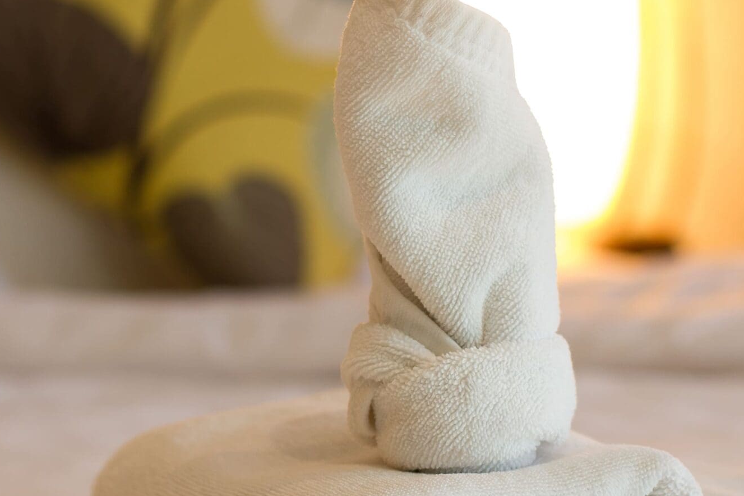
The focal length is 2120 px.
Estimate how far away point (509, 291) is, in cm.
82.7
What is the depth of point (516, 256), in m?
0.824
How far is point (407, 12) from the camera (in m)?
0.818
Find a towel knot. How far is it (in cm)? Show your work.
Pixel: (456, 400)
Endpoints: (347, 388), (574, 405)
Size in the image = √((574 - 347)² + (405 - 388)²) = 228 px
Real size ≈ 8.7 cm
Distance from the camera = focal length · real size / size in the image = 2120 · 8.7 / 228 = 80.9 cm
